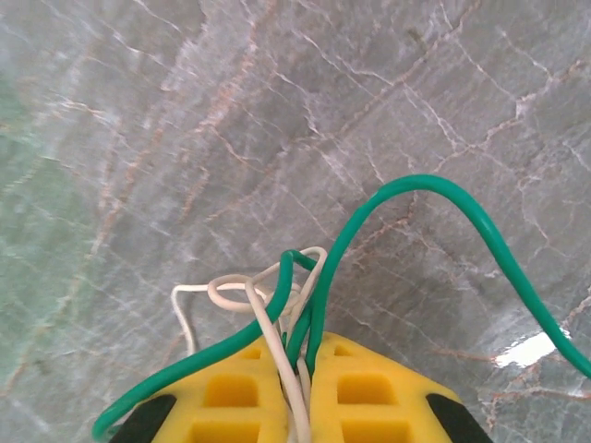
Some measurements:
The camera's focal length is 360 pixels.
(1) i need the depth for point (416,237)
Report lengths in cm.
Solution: It's 11.3 centimeters away.
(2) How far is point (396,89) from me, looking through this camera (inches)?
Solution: Roughly 4.5 inches.
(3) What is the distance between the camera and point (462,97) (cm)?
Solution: 11.0 centimeters or so.
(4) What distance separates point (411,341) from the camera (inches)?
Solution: Its depth is about 4.5 inches.
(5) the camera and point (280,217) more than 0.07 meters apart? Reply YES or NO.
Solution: YES
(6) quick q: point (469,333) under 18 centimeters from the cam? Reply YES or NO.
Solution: YES
